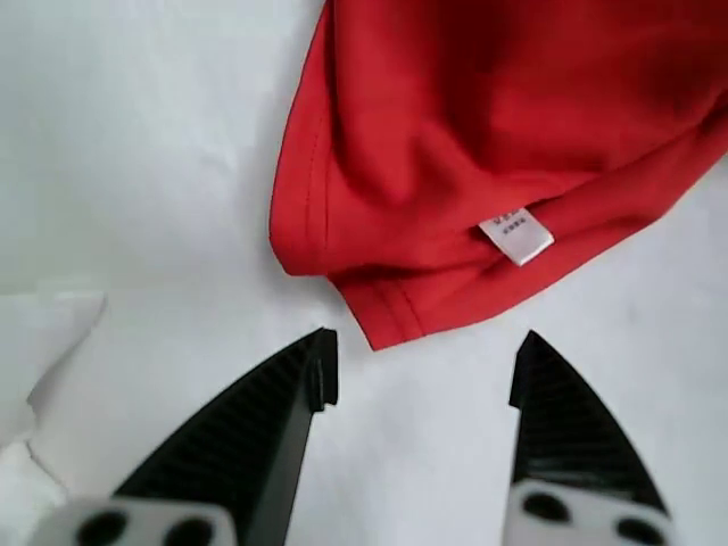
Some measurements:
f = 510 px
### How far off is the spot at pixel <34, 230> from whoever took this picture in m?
approx. 0.202 m

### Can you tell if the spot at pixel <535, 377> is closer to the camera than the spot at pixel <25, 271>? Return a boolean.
true

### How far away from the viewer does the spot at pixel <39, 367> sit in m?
approx. 0.195 m

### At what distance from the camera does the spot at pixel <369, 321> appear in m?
approx. 0.177 m

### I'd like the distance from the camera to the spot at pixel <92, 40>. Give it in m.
approx. 0.182 m

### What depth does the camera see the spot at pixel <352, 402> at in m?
approx. 0.199 m

